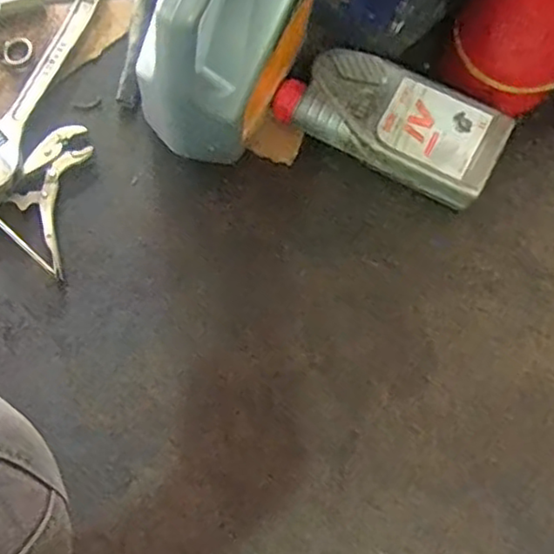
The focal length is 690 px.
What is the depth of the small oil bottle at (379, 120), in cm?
72.8
